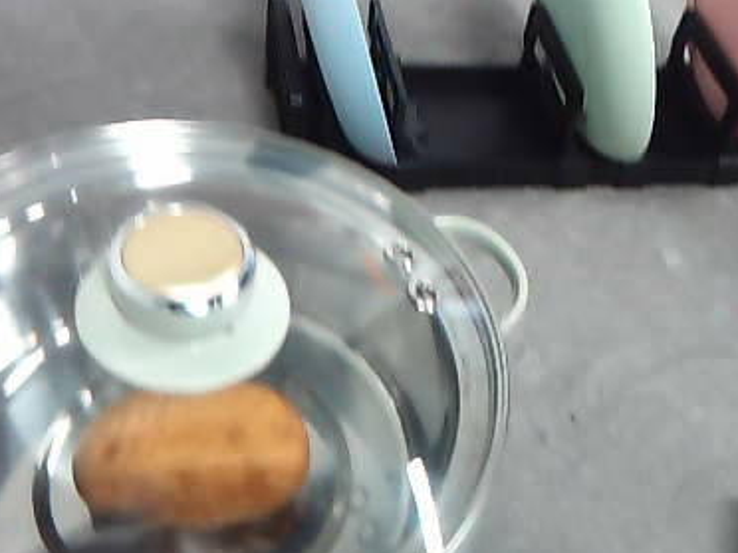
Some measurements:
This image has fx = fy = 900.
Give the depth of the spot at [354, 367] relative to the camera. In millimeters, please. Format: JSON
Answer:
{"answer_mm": 460}
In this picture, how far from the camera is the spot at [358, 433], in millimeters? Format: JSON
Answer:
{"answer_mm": 450}
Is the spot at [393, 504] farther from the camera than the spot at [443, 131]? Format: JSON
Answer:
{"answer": false}
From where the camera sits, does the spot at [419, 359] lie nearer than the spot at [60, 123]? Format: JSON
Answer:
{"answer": true}
